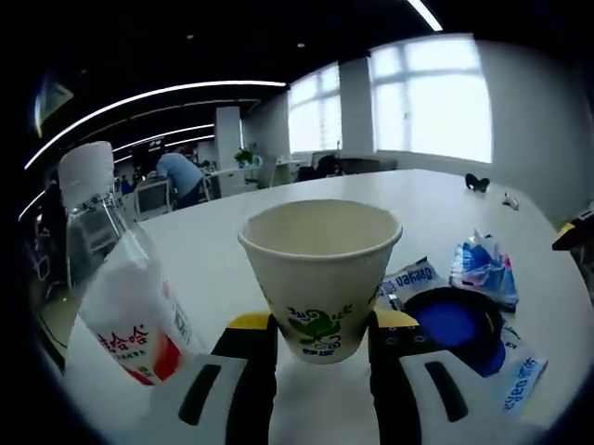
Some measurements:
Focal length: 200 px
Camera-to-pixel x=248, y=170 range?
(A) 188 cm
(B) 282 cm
B
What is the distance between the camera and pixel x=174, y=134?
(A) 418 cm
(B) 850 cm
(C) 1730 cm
A
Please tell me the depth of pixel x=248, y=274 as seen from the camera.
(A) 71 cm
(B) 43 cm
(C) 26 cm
C
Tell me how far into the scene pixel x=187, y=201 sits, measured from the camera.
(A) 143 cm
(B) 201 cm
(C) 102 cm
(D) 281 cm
B
